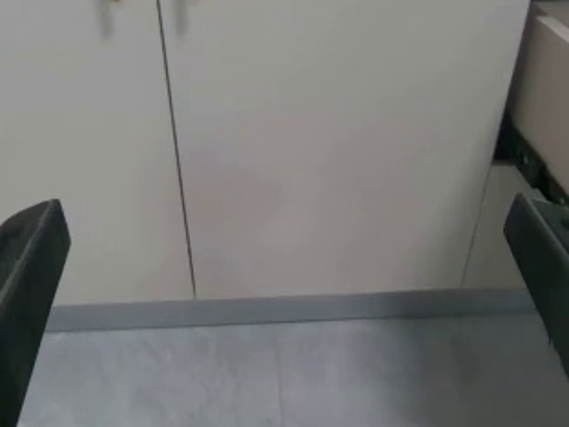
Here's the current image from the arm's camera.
How far back from the lens is the point at (x=478, y=13) in cm? Leave out the unit. Answer: 69.9
What's the depth of the point at (x=135, y=314) in this frame in cm? Leave out the unit. Answer: 100.4
Looking at this photo, is the point at (x=117, y=119) farther from the camera than the point at (x=351, y=415)? (Y/N) Answer: N
Camera-to-point at (x=281, y=70) range in cm? Leave out the unit. Answer: 71.4
Camera-to-point at (x=92, y=201) range in cm? Leave out the unit. Answer: 79.8
How far back from the lens is the point at (x=104, y=77) in cm? Leave out the unit. Answer: 69.6
In three-dimensional space, how far apart are the point at (x=351, y=415) and the point at (x=478, y=13) in cm? Leave out the unit. Answer: 58.2
